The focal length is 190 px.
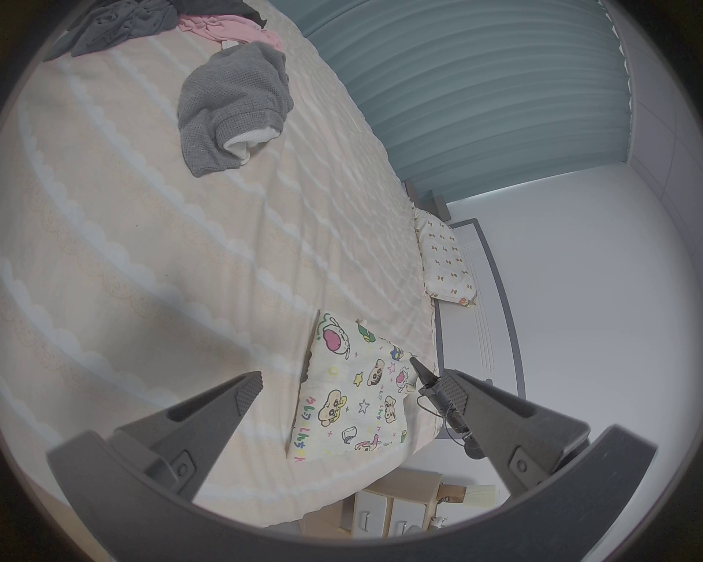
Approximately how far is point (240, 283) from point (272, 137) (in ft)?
0.742

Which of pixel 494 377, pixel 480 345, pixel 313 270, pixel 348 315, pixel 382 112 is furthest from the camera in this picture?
pixel 382 112

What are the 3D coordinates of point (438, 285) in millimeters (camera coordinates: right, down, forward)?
(474, 25, 962)

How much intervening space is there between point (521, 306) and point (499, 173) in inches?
45.52

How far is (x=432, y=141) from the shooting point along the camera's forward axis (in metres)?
1.131

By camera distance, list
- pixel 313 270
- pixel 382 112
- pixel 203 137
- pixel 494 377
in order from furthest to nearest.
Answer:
pixel 382 112 > pixel 494 377 > pixel 313 270 > pixel 203 137

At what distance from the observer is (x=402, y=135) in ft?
3.710

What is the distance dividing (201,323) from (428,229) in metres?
1.242

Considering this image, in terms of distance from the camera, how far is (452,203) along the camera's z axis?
1553mm

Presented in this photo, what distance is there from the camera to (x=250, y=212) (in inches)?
7.68

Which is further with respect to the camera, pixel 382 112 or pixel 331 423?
pixel 382 112

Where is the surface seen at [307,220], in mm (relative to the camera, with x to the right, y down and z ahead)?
(-66, -94, 282)

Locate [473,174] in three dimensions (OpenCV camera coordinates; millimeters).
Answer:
(1046, -909, 1302)

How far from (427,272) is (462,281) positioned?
10.31 inches

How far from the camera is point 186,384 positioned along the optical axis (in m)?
0.112

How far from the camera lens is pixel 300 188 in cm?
28.1

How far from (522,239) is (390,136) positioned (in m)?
1.198

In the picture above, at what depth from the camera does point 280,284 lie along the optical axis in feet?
0.724

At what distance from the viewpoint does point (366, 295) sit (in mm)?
401

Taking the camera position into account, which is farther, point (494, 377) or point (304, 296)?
point (494, 377)

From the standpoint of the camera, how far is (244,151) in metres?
0.181

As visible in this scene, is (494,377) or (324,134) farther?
(494,377)

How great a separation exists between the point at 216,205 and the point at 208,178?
0.120ft
